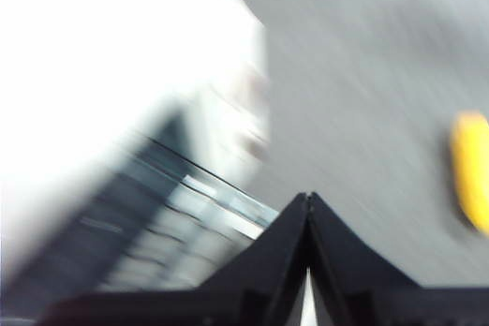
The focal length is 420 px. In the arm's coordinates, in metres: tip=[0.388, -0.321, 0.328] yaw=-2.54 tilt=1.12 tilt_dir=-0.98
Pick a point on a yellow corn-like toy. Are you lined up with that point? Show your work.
Yellow corn-like toy: pixel (475, 144)
Spot straight below the gripper: below the picture
Offset right in the picture ≈ 0.199 m
Offset up in the picture ≈ 0.256 m
Picture right, in the arm's axes = (cos(yaw), sin(yaw)) = (cos(-2.54), sin(-2.54)) = (-0.824, -0.566)
Picture up, in the arm's axes = (-sin(yaw), cos(yaw)) = (0.566, -0.824)
Move = offset right × picture right + offset up × picture up = 0.199 × (-0.824, -0.566) + 0.256 × (0.566, -0.824) = (-0.019, -0.324) m
Target = tip + move = (0.388, -0.321) + (-0.019, -0.324) = (0.369, -0.645) m
Distance to move = √((-0.019)² + (-0.324)²) = 0.325 m
Lined up (within 0.02 m)? 0.325 ≥ 0.02, so no
